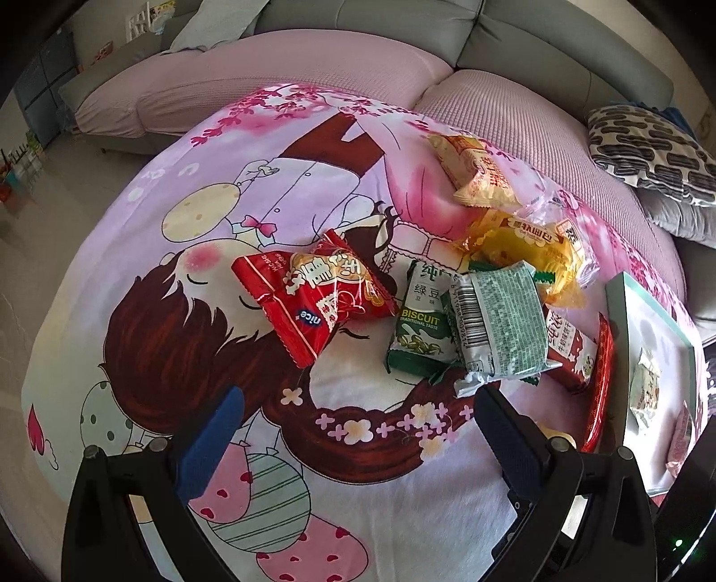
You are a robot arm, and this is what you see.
Of the yellow bag at (524,246) and the red packet at (313,300), the camera is closer to the red packet.
Between the orange packet at (474,170) and the surface at (423,514), the distance is 26.1cm.
Looking through the camera, the cartoon-printed cloth at (188,233) is about 17.5cm away.
From the red packet at (313,300) to the yellow bag at (524,246) it is 14.7cm.
distance from the silver-green packet at (501,327) to the cartoon-printed cloth at (188,233) is roughly 21.8cm
For the green biscuit packet at (423,323) versus the surface at (322,91), the deeper object is the surface at (322,91).
Between the silver-green packet at (501,327) and the orange packet at (474,170), the one lying at greater depth is the orange packet.
